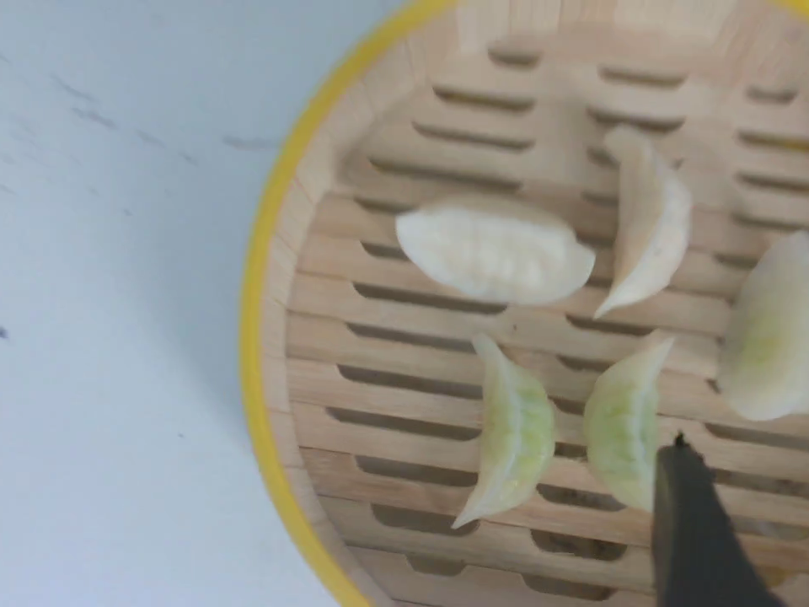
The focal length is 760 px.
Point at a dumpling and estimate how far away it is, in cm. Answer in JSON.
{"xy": [495, 247], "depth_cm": 23.6}
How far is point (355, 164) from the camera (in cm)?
24.9
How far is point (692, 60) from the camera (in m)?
0.249
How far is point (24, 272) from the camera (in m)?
0.283
